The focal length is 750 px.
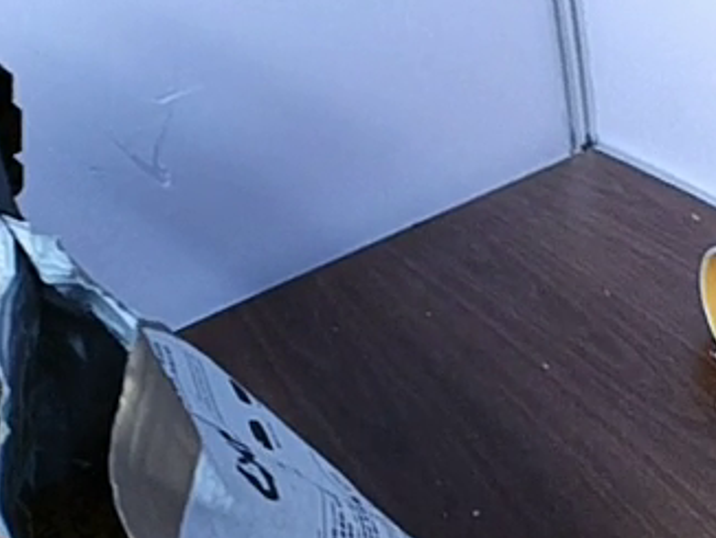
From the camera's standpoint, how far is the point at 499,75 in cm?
85.2

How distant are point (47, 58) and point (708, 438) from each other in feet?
2.083

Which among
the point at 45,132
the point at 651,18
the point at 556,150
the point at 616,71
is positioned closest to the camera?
the point at 45,132

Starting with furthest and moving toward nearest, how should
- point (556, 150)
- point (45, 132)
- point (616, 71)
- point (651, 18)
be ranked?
point (556, 150) → point (616, 71) → point (651, 18) → point (45, 132)

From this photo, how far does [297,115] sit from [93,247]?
24.8 centimetres

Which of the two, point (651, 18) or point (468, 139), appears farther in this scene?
point (468, 139)

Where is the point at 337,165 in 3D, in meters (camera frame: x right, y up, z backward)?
(-0.022, 0.111, -0.802)

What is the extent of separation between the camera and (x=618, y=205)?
0.765 metres

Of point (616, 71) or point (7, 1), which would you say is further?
point (616, 71)

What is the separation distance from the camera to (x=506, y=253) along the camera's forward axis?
0.735 meters

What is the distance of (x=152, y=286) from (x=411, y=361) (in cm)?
29.7

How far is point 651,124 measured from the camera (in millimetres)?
812

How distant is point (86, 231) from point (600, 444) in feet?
1.679

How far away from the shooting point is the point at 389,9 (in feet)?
2.500

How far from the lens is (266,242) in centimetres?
79.9

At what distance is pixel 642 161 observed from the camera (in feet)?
2.743

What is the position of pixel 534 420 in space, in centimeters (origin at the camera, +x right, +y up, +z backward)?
(13.3, -11.1, -53.7)

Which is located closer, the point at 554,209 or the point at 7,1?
the point at 7,1

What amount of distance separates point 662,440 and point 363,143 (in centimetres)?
45.6

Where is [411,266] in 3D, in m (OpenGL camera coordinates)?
(0.054, 0.002, -0.748)

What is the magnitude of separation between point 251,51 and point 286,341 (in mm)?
287

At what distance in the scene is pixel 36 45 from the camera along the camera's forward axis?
2.029 ft

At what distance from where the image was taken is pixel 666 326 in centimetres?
59.1
